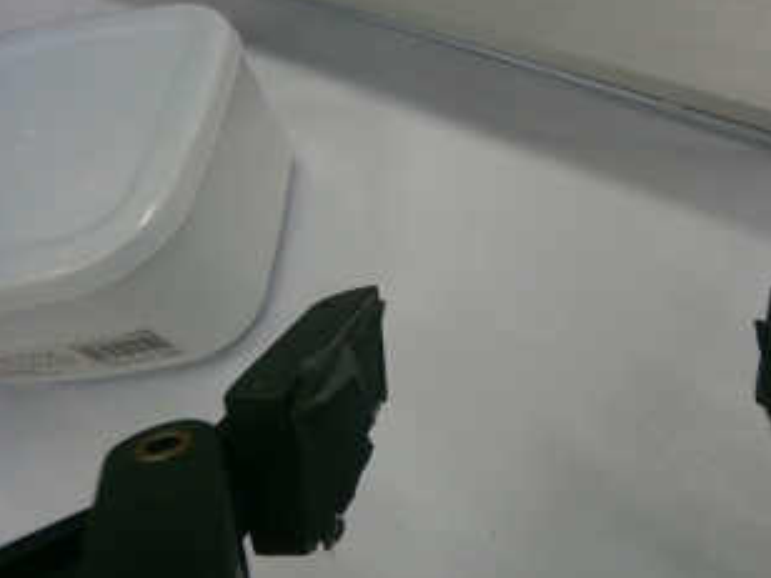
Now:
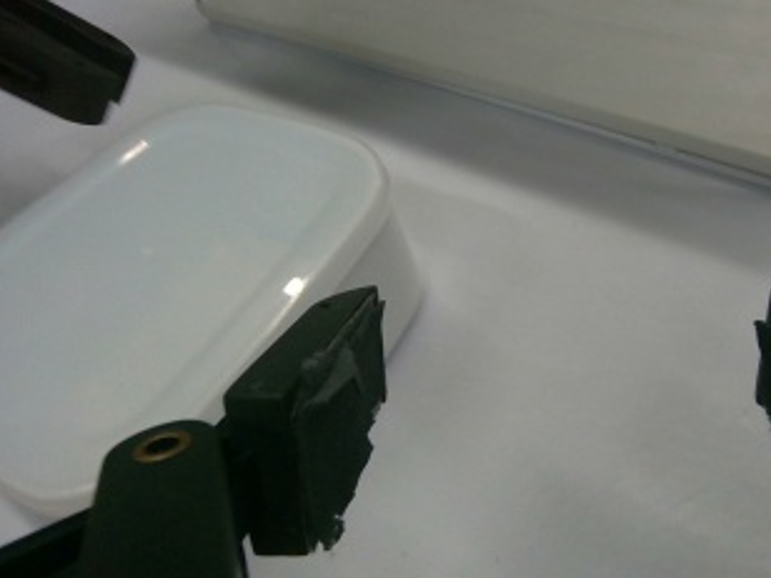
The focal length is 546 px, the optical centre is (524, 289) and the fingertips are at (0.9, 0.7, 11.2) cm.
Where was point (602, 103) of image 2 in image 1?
[602, 55]
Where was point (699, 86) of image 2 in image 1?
[709, 37]
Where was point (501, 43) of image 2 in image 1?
out of view
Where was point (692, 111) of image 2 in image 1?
[700, 64]
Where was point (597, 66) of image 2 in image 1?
[598, 15]
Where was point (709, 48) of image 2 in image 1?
out of view
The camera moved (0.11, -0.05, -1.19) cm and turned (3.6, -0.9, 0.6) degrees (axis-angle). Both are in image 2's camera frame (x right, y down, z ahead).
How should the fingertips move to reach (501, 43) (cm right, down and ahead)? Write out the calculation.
Same point in image 1: out of view, so can't triangulate
Depth ≈ 28.9 cm
Right of the camera = (x − centre x) × depth / focal length = (501 − 524) × 28.9 / 546 = -1.2 cm
Down from the camera = (y − centre y) × depth / focal length = (43 − 289) × 28.9 / 546 = -13.0 cm
From the fingertips = (right, down, depth) − fingertips = (-1.2, -13.0, 28.9) − (0.9, 0.7, 11.2) = (-2.1, -13.7, 17.7) cm
If I closed now, would that point be between the fingertips? no
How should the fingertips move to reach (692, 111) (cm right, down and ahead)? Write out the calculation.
Same point in image 1: (700, 64)
Lens distortion: small
Corrected for the turn = (700, 64) rotated by (-3.6, 0.9, -0.6) degrees = (703, 100)
Shift in x = 703 − 692 = 11 px
Pixels from centre = 703 − 524 = 179 px
Depth = (focal length × move right − pixels from centre × move ahead) / shift = (546 × 0.11 − 179 × (-1.19)) / 11 = (60.06 − (-213.01)) / 11 = 273.07 / 11 = 24.8 cm
Right of the camera = (x − centre x) × depth / focal length = (692 − 524) × 24.8 / 546 = 7.6 cm
Down from the camera = (y − centre y) × depth / focal length = (111 − 289) × 24.8 / 546 = -8.1 cm
From the fingertips = (right, down, depth) − fingertips = (7.6, -8.1, 24.8) − (0.9, 0.7, 11.2) = (6.7, -8.8, 13.6) cm
If I closed now, would that point be between the fingertips? no
